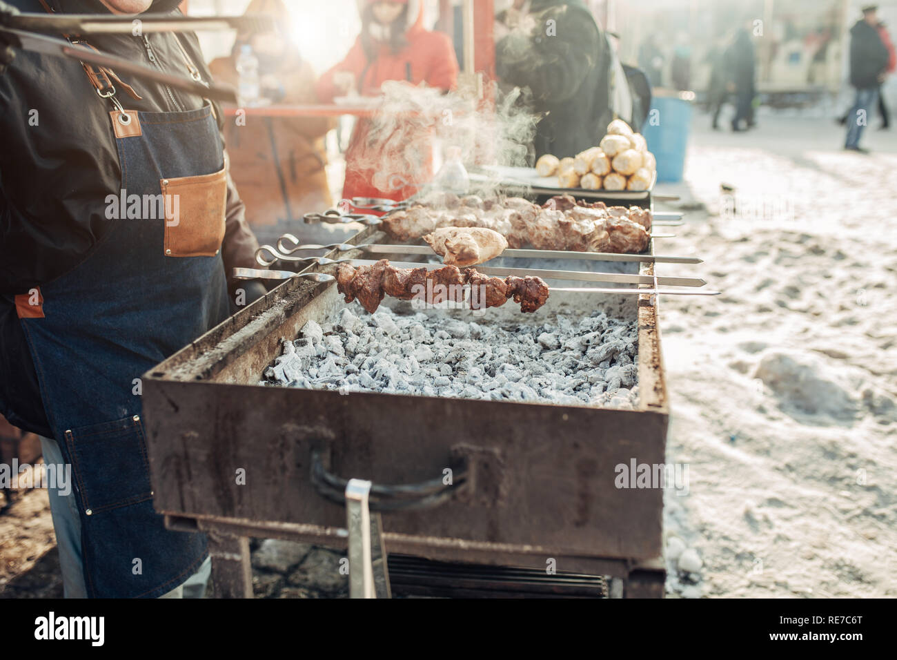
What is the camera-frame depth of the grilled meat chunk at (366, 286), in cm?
236.1
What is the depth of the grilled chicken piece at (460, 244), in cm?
265.4
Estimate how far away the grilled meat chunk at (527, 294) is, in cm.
233.4
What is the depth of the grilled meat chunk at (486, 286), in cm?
234.0
